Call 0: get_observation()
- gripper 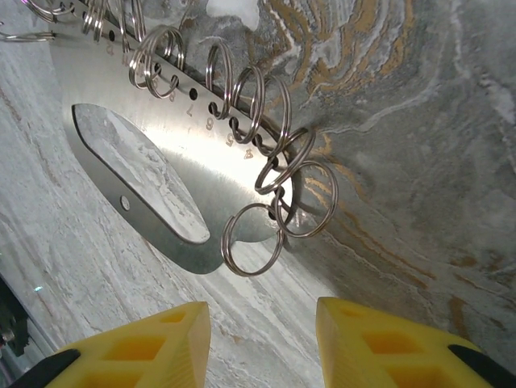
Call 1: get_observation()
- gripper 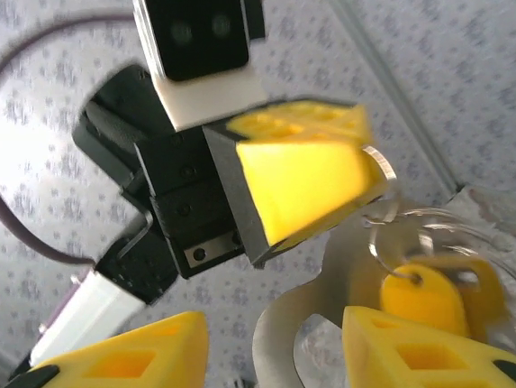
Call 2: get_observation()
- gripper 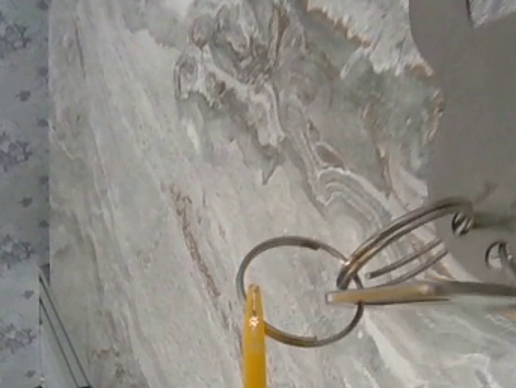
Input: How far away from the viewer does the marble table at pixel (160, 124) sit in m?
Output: 0.317
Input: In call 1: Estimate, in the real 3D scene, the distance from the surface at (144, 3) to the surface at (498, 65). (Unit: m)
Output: 0.615
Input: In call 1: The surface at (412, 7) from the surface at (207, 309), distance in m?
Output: 0.741
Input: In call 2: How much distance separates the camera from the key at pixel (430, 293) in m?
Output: 0.153
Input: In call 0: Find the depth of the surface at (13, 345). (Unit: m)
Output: 0.337
